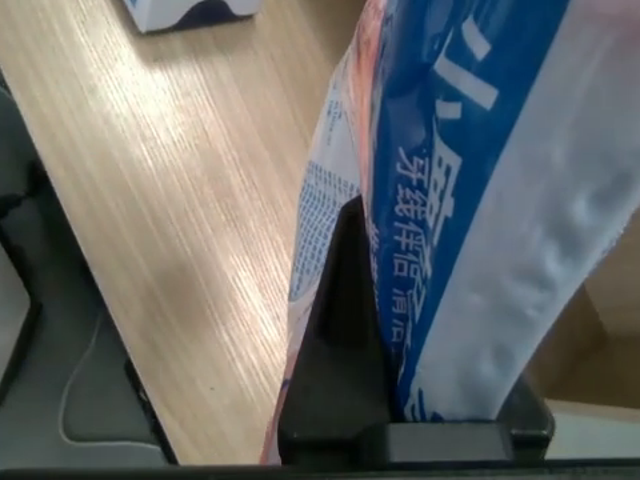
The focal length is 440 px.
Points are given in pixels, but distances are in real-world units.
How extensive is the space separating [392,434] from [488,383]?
0.050 feet

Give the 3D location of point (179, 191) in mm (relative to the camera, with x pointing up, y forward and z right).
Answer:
(37, 338, -107)

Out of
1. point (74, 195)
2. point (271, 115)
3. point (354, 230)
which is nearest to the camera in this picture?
point (354, 230)

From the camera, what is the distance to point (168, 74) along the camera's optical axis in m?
0.35

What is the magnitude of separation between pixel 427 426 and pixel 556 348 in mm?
484

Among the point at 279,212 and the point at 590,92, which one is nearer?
the point at 590,92

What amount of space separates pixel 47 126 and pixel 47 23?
0.265ft

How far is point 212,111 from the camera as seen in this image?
36.4cm

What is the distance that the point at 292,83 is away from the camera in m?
0.40

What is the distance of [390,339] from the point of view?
73mm

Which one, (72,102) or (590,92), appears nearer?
(590,92)

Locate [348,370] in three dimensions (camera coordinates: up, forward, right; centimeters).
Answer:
(-2.1, 7.2, 0.5)

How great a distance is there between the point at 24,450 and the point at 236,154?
0.86 metres

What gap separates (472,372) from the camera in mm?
60

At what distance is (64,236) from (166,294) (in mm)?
746

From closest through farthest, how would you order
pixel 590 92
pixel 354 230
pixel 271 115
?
pixel 590 92
pixel 354 230
pixel 271 115

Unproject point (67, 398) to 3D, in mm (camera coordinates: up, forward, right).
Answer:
(-326, 923, -519)

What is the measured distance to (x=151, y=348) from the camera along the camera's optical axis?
0.31 m

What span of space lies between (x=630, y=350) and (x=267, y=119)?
41.1 cm

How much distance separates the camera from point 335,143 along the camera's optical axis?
0.14 meters

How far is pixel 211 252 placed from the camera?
1.112 feet

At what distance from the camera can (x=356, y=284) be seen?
0.285 feet

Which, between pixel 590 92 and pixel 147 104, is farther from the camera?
pixel 147 104
